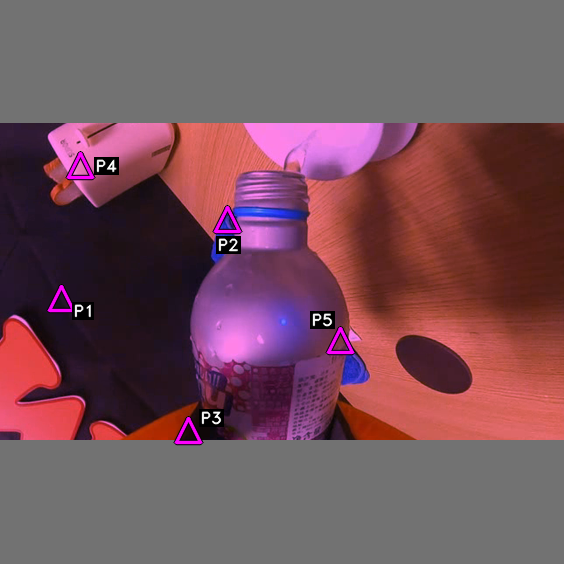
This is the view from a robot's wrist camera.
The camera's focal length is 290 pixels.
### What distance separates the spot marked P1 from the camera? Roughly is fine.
15 inches

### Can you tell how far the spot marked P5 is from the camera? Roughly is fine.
4 inches

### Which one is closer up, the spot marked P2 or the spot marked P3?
the spot marked P3

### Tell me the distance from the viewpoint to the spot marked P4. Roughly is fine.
10 inches

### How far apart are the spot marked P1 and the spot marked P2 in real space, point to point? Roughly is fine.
13 inches

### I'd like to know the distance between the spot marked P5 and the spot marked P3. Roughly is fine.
3 inches

